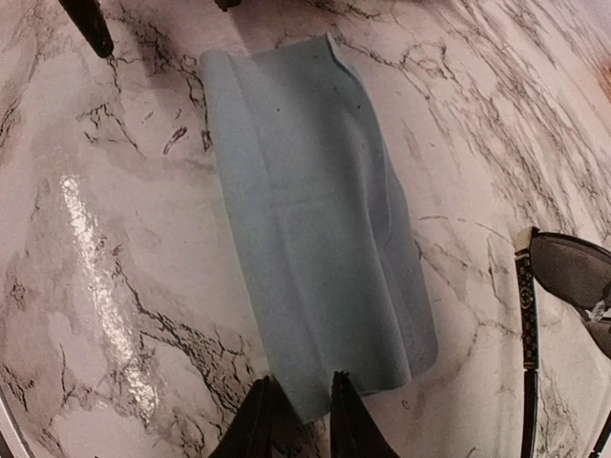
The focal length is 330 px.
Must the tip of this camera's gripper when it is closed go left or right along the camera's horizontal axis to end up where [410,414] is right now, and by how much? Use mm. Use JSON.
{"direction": "right", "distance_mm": 41}

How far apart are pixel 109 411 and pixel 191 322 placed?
0.043 meters

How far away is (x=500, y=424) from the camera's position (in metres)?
0.110

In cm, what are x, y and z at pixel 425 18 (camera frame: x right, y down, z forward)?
(7.6, -12.3, 15.9)

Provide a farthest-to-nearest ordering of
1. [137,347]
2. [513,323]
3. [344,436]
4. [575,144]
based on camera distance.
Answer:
[575,144], [513,323], [137,347], [344,436]

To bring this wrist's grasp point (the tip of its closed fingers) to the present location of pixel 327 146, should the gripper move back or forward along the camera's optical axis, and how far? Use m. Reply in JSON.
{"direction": "forward", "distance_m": 0.024}

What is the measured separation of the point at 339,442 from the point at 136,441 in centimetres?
6.5

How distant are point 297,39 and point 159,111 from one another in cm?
6.9

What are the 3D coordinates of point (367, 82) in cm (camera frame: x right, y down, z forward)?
(3.1, -6.4, 13.4)

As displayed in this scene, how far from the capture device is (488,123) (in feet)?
0.482

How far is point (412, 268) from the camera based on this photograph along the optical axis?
11.7 cm

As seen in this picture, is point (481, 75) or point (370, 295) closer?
point (370, 295)

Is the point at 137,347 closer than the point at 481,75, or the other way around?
the point at 137,347

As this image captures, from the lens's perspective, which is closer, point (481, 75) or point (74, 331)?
point (74, 331)

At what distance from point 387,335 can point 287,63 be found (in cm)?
11.2

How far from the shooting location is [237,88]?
0.119m

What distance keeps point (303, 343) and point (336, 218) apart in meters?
0.043

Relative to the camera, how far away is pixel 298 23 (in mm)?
136

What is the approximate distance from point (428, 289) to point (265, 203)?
0.068 metres

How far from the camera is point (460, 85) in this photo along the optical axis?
0.489 ft

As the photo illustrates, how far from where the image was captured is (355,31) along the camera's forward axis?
0.465ft

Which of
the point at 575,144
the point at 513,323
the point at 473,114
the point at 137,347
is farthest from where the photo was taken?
the point at 575,144

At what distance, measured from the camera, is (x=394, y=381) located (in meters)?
0.101

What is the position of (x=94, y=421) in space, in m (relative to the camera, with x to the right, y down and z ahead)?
(-0.067, 0.064, 0.081)

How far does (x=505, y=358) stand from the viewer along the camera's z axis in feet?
0.385

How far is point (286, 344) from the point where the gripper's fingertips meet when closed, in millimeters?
16

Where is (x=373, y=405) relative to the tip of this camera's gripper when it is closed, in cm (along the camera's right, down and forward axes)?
(2.6, 1.1, 0.8)
